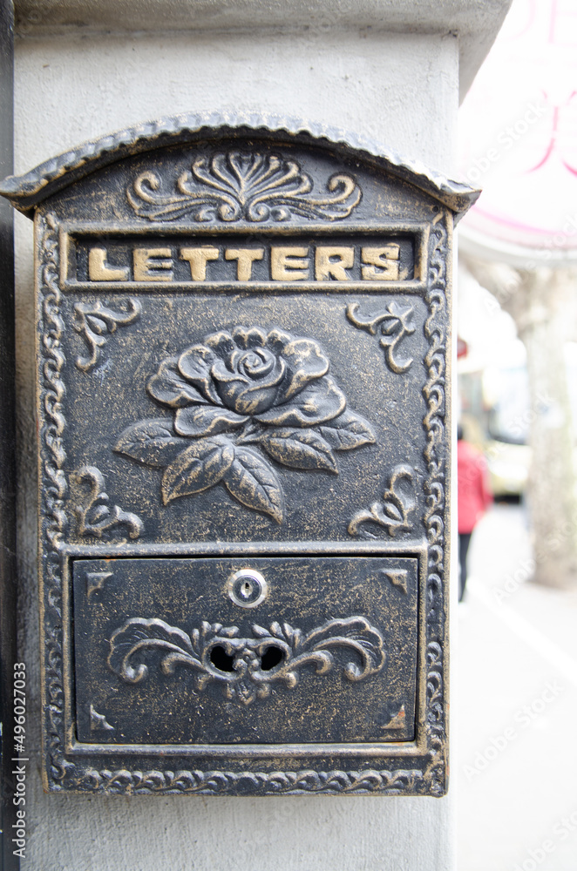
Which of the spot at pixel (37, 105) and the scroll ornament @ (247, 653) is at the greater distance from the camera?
the spot at pixel (37, 105)
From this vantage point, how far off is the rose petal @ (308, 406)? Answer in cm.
44.8 centimetres
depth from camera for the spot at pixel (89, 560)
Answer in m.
0.450 metres
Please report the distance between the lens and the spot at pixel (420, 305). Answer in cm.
45.1 centimetres
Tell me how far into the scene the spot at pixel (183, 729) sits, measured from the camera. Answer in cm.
45.2 centimetres
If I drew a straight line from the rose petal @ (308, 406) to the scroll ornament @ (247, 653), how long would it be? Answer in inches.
6.5 inches
